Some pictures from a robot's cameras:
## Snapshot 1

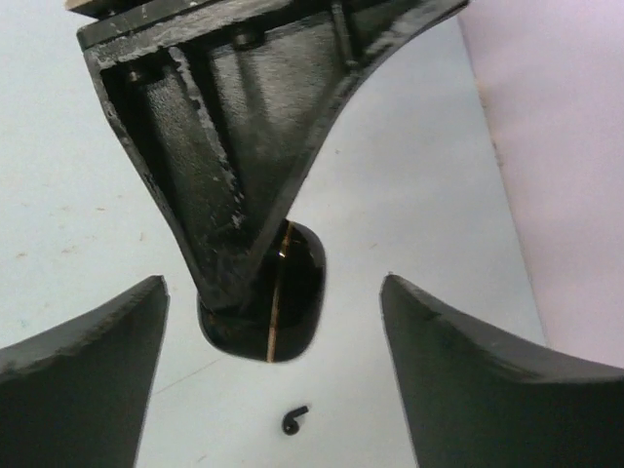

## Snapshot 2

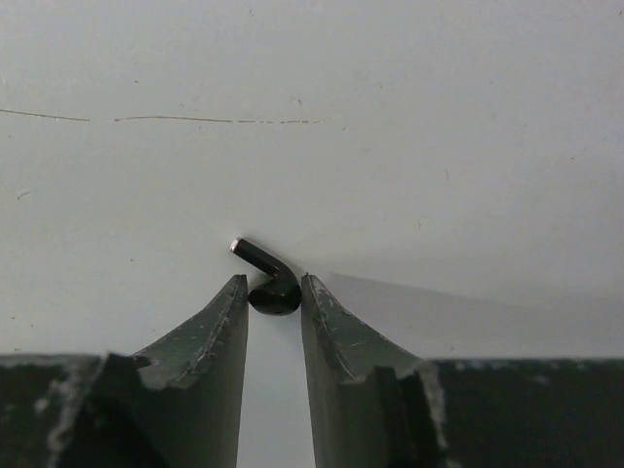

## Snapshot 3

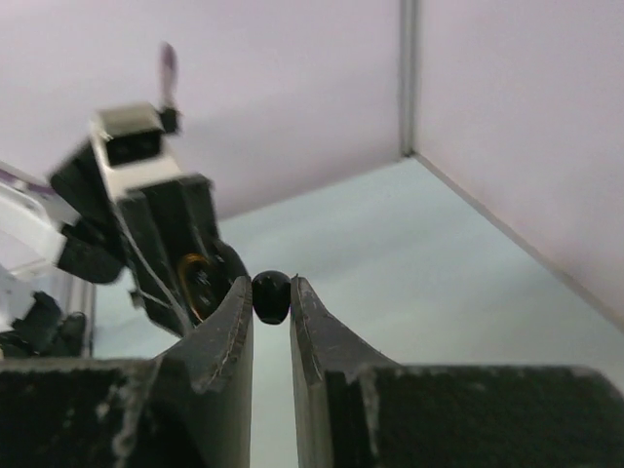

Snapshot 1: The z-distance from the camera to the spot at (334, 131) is 0.434 metres.
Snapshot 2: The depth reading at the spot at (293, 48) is 0.132 metres.
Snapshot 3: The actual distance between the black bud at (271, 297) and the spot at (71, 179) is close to 0.292 metres.
